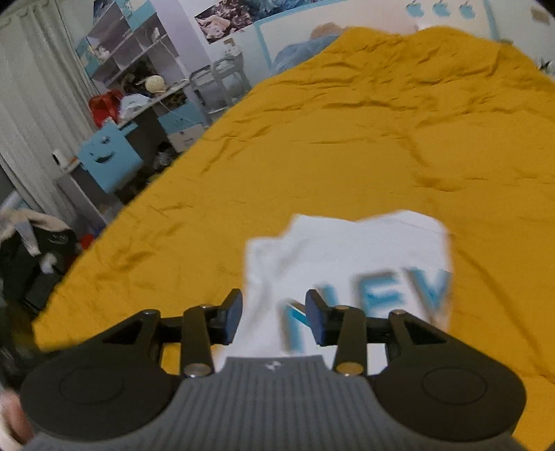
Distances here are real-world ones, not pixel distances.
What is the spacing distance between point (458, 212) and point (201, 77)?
1.730 meters

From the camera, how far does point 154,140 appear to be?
85.88 inches

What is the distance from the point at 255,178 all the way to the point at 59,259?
5.867 ft

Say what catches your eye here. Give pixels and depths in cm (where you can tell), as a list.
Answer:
- pale curtain (35, 103)
- cluttered desk (145, 103): 175.4 cm
- bedspread (347, 146): 58.5 cm
- blue box (109, 158): 151.6 cm

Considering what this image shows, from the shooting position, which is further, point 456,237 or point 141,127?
point 141,127

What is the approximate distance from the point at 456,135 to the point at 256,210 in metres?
0.492

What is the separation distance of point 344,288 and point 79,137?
2.807 meters

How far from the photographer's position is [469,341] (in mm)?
210

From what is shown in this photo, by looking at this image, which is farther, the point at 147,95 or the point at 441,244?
the point at 147,95

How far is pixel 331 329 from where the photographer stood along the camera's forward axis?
0.090 metres

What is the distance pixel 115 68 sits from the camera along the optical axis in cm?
180.6

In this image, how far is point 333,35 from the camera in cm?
106.1

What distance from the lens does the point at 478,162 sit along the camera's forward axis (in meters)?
0.376

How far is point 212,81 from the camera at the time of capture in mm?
1471

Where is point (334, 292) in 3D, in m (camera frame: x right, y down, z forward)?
(0.074, 0.073, 0.312)

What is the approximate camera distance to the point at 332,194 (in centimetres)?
47.2

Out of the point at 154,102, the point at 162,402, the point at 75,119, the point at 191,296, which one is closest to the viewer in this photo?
the point at 162,402

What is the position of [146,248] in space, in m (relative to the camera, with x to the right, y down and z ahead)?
(-0.302, 0.033, 0.556)
